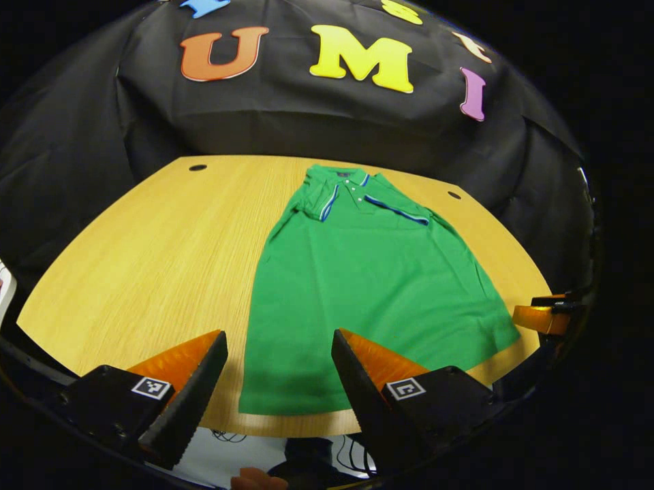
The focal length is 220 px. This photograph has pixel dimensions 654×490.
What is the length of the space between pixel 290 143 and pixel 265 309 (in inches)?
24.56

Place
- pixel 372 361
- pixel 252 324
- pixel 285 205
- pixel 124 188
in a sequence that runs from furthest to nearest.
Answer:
1. pixel 124 188
2. pixel 285 205
3. pixel 252 324
4. pixel 372 361

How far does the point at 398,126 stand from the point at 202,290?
0.756 metres

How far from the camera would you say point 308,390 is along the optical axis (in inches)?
5.97

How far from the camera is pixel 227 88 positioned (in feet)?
1.512

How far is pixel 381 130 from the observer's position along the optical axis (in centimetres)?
61.9

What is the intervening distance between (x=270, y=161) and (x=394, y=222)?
1.431 feet

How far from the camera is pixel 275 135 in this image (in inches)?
23.97

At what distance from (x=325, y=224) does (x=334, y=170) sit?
30.0cm

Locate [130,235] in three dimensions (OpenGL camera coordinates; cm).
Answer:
(-32.2, 2.0, -25.3)

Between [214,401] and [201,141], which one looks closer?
[214,401]

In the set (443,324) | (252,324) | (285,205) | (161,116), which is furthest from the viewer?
(161,116)

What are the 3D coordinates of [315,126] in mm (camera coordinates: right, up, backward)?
(-16, 424, -599)

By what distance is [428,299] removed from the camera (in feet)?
0.856

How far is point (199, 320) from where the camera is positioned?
186 mm

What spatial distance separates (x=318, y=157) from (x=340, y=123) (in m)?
0.156

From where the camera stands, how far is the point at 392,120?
59.4 cm

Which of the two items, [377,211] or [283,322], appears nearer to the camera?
[283,322]

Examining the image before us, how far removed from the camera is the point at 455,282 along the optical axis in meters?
0.297

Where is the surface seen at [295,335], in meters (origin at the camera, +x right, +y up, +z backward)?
(-0.028, -0.101, -0.195)

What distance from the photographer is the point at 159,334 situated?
0.511ft

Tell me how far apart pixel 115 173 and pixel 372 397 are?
91.1 cm

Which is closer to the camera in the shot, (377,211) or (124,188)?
(377,211)
